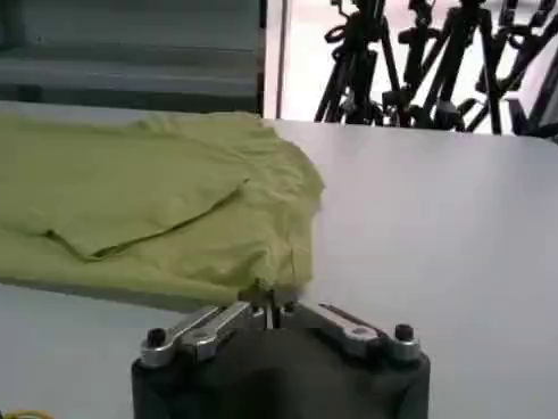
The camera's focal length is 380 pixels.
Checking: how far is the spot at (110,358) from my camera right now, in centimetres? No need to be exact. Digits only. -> 20
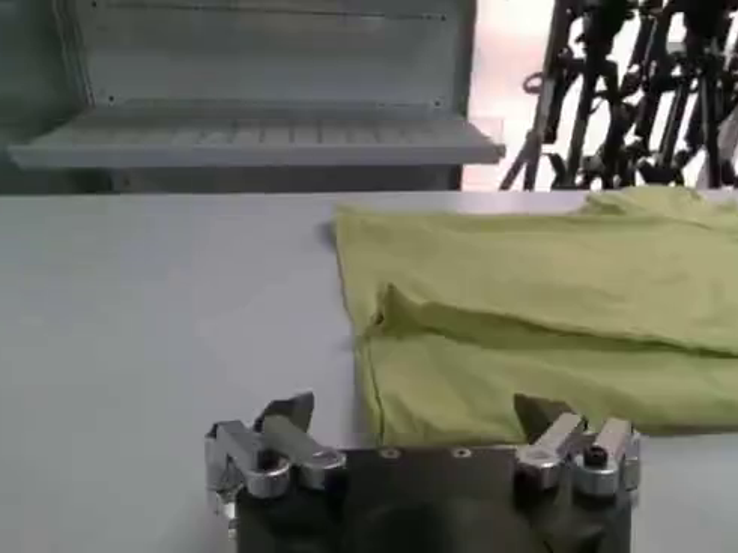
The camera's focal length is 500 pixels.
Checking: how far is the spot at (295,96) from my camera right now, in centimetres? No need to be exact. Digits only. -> 122
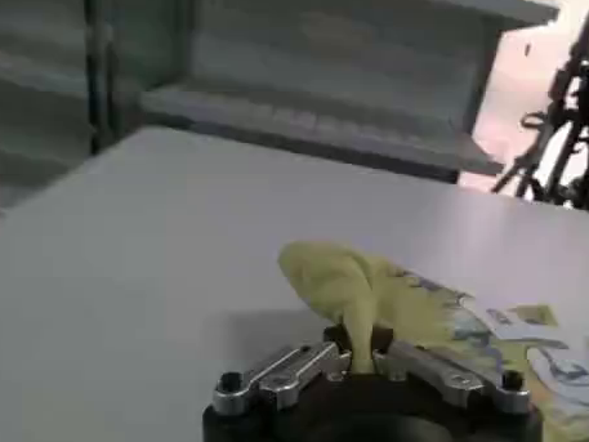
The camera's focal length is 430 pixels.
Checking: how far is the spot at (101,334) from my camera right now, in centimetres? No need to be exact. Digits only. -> 26
